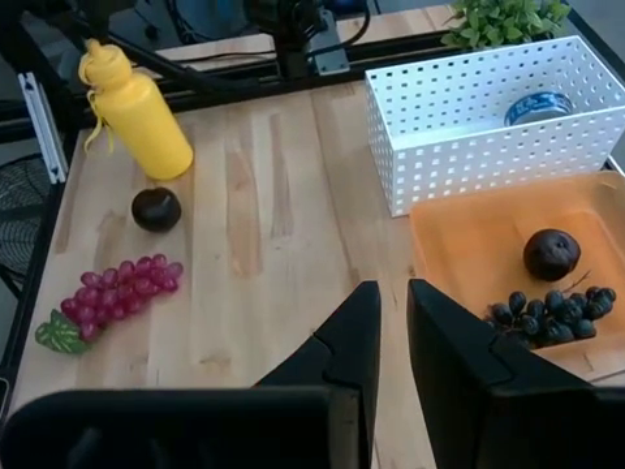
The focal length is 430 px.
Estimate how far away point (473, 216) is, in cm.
50.8
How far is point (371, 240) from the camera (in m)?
0.527
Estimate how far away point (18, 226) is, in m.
1.142
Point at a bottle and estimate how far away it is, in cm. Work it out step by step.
Position in the image: (126, 102)
Edge pixels: (86, 53), (156, 179)
Size in the image = √((156 - 86)² + (179 - 53)²) = 144 px
Real size ≈ 17.8 cm
Depth = focal length · real size / size in the image = 430 · 17.8 / 144 = 53.2 cm
